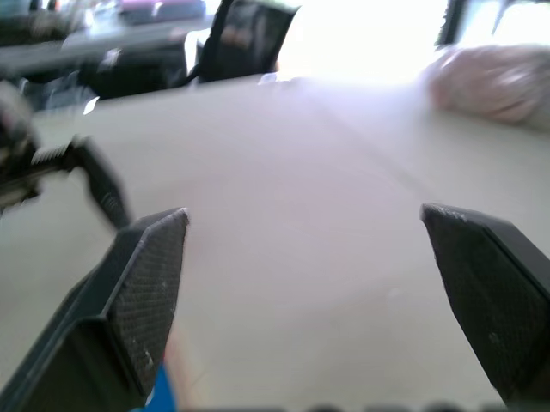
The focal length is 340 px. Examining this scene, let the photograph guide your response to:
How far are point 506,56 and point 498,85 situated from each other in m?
0.035

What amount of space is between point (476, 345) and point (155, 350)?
0.234ft

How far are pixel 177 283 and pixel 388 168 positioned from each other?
0.315 meters

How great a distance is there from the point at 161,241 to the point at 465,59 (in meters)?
0.511

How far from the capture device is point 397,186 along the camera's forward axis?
0.331 m

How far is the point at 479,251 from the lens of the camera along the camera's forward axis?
7.4 centimetres

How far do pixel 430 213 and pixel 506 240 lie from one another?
0.093 ft

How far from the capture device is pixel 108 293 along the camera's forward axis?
0.193 ft

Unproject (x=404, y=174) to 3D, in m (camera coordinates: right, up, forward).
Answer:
(0.137, 0.032, 0.348)

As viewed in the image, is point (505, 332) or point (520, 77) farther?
point (520, 77)

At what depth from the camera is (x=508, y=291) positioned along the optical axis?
0.065 meters

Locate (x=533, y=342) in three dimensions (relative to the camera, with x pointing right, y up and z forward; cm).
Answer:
(4.8, -2.5, 6.1)

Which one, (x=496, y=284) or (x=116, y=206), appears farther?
(x=116, y=206)

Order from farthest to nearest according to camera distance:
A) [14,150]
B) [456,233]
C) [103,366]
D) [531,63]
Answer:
[531,63], [14,150], [456,233], [103,366]

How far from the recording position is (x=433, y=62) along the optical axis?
516mm

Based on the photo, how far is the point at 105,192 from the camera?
0.179 meters

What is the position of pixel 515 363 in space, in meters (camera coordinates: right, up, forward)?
(0.046, -0.030, 0.064)

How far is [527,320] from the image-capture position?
0.061 meters

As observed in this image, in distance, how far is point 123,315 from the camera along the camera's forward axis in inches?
2.37

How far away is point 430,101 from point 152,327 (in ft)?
1.723

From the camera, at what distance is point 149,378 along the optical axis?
0.227 ft

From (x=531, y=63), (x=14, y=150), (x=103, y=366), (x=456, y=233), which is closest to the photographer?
(x=103, y=366)

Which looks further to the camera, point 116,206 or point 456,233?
point 116,206
